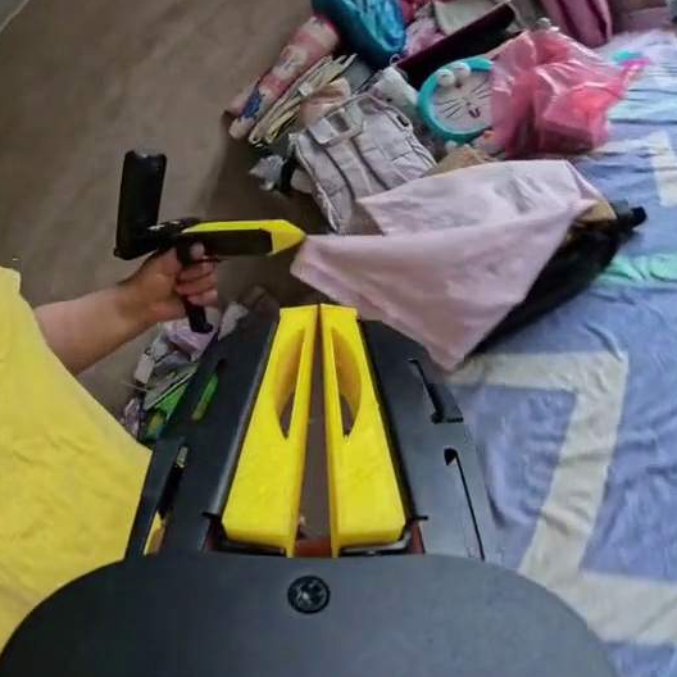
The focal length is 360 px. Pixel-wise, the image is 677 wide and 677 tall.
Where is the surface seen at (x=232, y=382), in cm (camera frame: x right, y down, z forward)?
(-2.6, 1.1, 8.7)

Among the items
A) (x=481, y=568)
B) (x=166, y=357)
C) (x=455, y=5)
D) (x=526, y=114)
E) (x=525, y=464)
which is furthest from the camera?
(x=166, y=357)

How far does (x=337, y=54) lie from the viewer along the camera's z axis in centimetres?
124.2

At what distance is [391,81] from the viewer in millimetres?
805

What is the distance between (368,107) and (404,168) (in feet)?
0.679

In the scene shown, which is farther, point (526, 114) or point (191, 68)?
point (191, 68)

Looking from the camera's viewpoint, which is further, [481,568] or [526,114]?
[526,114]

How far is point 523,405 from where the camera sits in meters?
0.363

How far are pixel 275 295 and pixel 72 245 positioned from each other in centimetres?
117.4

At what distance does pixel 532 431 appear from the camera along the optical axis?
338 mm

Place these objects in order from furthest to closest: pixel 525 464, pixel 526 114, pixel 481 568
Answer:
pixel 526 114, pixel 525 464, pixel 481 568

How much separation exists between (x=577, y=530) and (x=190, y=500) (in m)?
0.328

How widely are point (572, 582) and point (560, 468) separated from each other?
0.106 metres

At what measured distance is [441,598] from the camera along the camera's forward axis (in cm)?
4.7

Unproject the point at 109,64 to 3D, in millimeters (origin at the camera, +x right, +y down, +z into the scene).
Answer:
(-1105, -1341, 1230)

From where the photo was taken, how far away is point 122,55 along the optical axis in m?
1.227

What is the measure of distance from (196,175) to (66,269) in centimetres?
93.1

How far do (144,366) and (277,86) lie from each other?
171.9 centimetres

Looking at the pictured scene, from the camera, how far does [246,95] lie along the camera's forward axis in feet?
4.591

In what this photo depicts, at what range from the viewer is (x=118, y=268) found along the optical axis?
1.694 metres

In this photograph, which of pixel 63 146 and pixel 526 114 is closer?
pixel 526 114

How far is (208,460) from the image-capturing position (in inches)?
2.75

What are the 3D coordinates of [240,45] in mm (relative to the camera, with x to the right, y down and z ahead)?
(-449, -1415, 1357)
